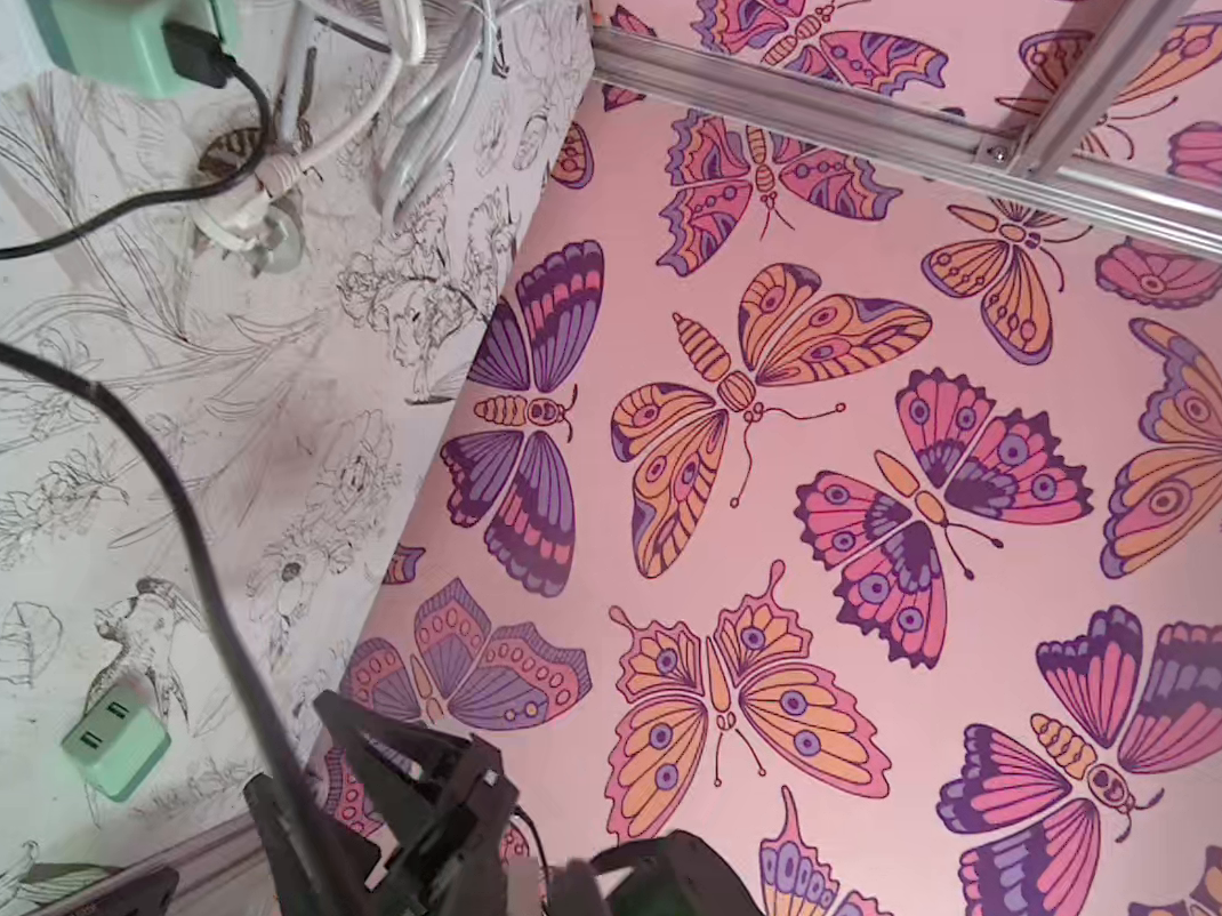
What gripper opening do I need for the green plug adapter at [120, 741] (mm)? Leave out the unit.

46

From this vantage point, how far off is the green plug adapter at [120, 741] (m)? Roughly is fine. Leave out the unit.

0.41

